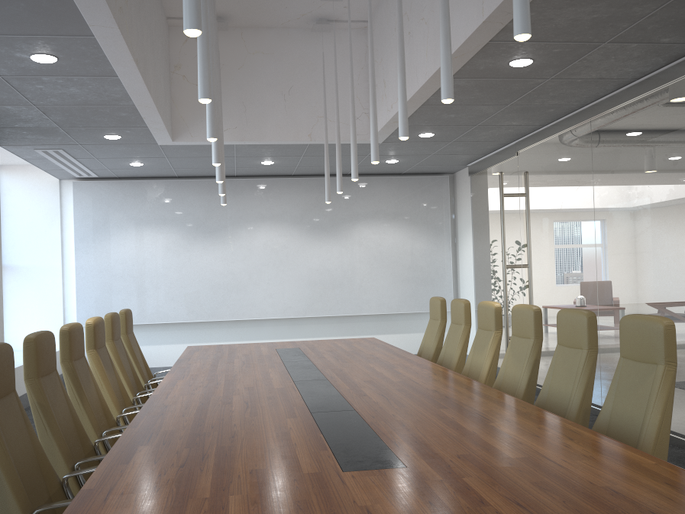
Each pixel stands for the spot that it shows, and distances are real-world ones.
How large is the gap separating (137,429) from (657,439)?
2727 millimetres

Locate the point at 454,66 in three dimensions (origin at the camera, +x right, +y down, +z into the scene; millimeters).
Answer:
(989, -1677, 6025)

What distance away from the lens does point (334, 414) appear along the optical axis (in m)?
3.84

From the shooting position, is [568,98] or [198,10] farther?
[568,98]

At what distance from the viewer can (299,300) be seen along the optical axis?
11.9 m

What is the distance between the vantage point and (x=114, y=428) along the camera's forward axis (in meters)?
4.61

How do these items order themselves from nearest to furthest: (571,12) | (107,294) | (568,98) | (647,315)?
(647,315), (571,12), (568,98), (107,294)

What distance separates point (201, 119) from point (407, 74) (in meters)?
3.04

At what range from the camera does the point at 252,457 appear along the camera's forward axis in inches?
117

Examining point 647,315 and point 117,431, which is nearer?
point 647,315

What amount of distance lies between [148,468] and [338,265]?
9290 millimetres

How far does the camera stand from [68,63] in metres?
5.53

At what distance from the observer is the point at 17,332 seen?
37.2 ft

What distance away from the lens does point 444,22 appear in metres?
3.78

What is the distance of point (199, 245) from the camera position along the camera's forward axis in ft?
38.4

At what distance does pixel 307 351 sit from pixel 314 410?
3.16 metres

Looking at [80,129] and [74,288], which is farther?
[74,288]

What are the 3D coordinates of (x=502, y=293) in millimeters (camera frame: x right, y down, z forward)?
(2434, 561, 10384)

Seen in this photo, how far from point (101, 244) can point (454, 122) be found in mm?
6453

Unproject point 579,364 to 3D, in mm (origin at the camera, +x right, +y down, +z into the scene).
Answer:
(1544, 701, 4428)

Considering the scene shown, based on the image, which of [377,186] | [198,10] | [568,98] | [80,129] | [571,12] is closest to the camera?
[198,10]

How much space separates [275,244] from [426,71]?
19.7 ft

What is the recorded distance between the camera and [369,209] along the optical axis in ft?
40.0
